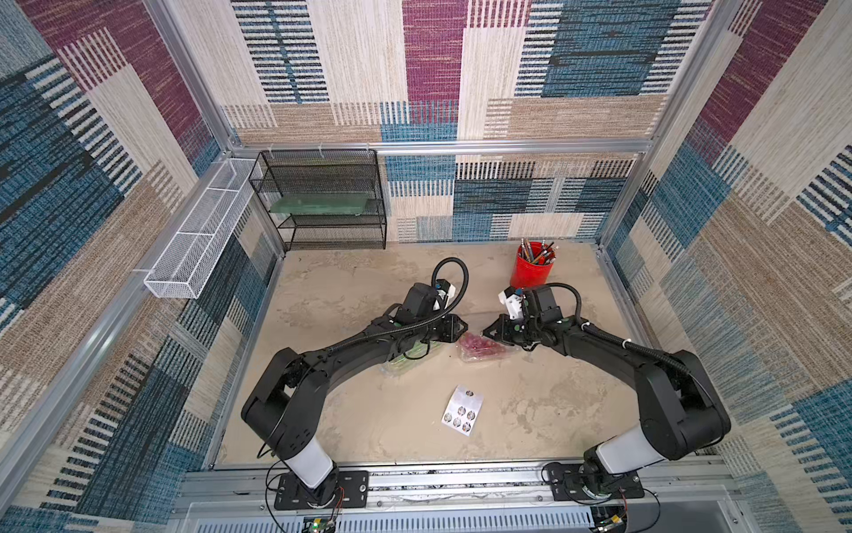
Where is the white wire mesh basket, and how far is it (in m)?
(179, 275), 0.704 m
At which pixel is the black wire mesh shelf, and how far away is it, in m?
(330, 200), 1.003 m
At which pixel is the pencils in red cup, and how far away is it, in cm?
(546, 255), 98.5 cm
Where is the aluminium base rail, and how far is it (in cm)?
(487, 499), 74.1 cm
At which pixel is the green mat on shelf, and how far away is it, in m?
(293, 204), 0.993 m
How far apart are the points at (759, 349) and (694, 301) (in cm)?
19.2
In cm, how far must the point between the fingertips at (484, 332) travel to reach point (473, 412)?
20.2
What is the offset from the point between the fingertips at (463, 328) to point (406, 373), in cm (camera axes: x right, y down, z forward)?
-15.1, 13.4, 5.6
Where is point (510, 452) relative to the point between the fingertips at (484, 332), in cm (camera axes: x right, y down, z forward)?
4.4, 26.7, -10.5
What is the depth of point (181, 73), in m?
0.780
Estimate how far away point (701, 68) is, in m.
0.796
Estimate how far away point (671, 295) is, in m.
0.934
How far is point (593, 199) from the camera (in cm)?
114.2
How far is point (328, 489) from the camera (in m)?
0.652
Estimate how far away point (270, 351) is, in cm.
96.9
